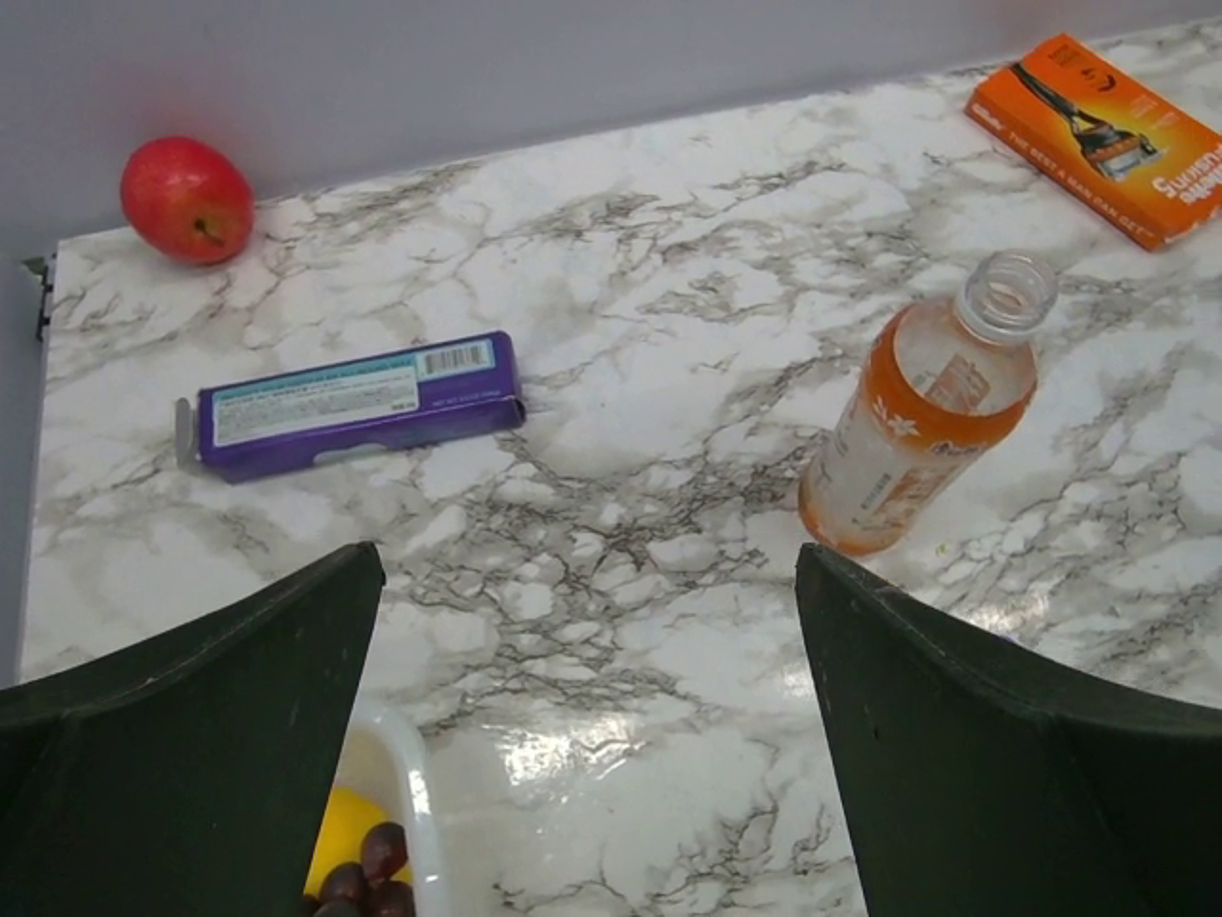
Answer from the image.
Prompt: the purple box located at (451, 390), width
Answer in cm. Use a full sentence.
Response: The estimated width of the purple box located at (451, 390) is 5.5 cm.

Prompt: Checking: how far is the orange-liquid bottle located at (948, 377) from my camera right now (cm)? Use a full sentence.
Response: From the viewpoint of this photo, the orange-liquid bottle located at (948, 377) is 27.3 cm away.

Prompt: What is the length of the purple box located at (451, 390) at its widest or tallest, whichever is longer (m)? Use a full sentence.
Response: Judging from the image, the purple box located at (451, 390) is about 0.202 m long.

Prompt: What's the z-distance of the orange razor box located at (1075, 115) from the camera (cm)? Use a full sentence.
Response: Seen from the camera, the orange razor box located at (1075, 115) lies at a depth of 54.4 cm.

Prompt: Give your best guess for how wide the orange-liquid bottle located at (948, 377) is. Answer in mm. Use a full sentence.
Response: The orange-liquid bottle located at (948, 377) measures 61 mm across.

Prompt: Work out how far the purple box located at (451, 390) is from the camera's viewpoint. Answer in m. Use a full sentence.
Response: From the viewpoint of this photo, the purple box located at (451, 390) is 0.441 m away.

